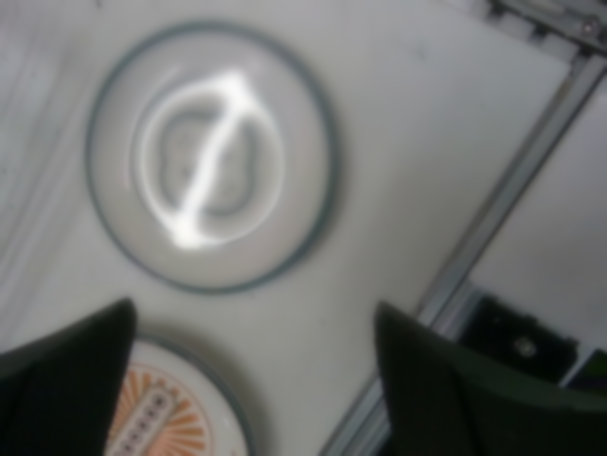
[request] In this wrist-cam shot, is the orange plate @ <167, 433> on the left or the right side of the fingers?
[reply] Left, judging by the image.
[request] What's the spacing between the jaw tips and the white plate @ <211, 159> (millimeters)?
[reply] 185 millimeters, roughly.
